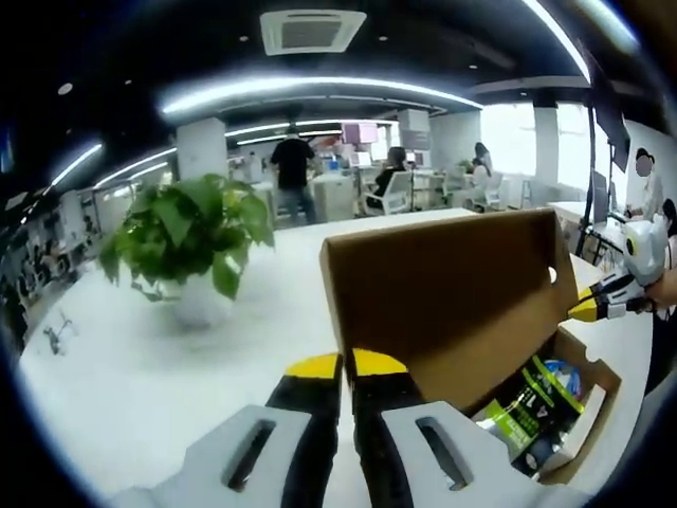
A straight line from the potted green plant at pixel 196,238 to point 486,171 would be three hundred eighty-seven centimetres long.
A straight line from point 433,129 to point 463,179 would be three hundred thirty-one centimetres long.
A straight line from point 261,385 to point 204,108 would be five hundred thirty-nine centimetres long.
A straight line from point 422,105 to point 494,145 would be two hundred twenty-two centimetres long.
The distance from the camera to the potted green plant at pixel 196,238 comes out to twenty-nine centimetres.
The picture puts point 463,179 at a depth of three hundred forty-six centimetres.
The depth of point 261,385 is twenty-six centimetres.
